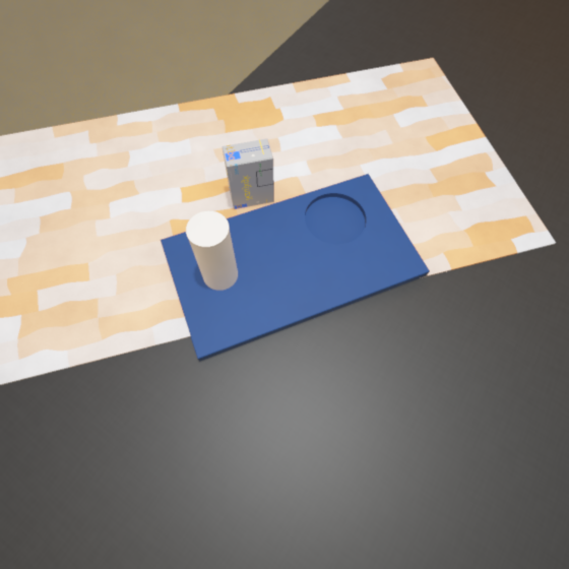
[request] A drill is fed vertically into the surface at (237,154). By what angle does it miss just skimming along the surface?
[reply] About 90°
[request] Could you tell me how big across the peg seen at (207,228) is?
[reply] About 28mm
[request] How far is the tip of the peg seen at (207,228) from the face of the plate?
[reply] About 67mm
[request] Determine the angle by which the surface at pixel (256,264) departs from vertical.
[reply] About 90°
